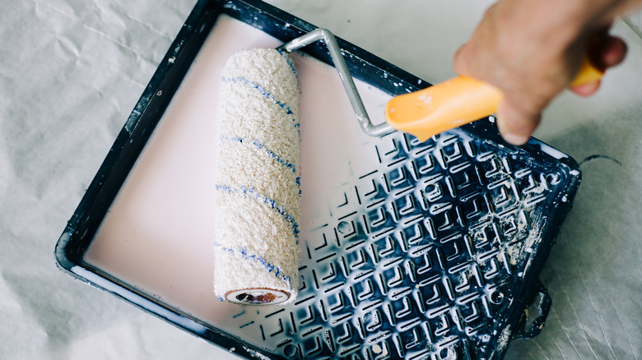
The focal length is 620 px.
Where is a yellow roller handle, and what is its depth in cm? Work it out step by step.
Location: (456, 104)
Edge pixels: (387, 119), (602, 71)
Size in pixels = sqrt((602 - 387)^2 + (119 - 71)^2) = 220 px
Real size ≈ 13.3 cm
Distance = focal length * real size / size in pixels = 620 * 13.3 / 220 = 37.5 cm
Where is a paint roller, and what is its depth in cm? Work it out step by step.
Location: (276, 159)
Edge pixels: (217, 222), (586, 61)
Size in pixels = sqrt((586 - 217)^2 + (222 - 61)^2) = 403 px
Real size ≈ 29.5 cm
Distance = focal length * real size / size in pixels = 620 * 29.5 / 403 = 45.4 cm
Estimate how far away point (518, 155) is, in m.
0.50
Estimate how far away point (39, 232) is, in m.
0.56
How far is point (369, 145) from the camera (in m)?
0.51
